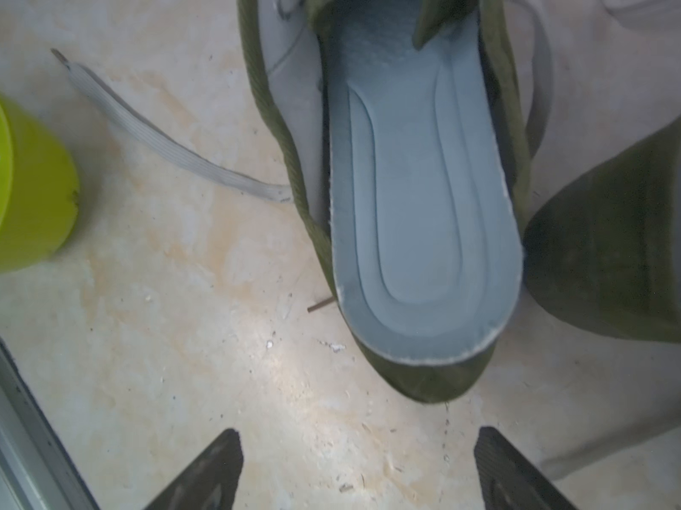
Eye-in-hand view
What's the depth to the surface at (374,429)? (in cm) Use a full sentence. The depth of the surface at (374,429) is 16.1 cm.
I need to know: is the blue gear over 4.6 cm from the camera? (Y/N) I can't spot any blue gear.
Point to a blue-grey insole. (420,199)
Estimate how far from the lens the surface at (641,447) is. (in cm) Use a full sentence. In camera coordinates, the surface at (641,447) has a depth of 13.1 cm.
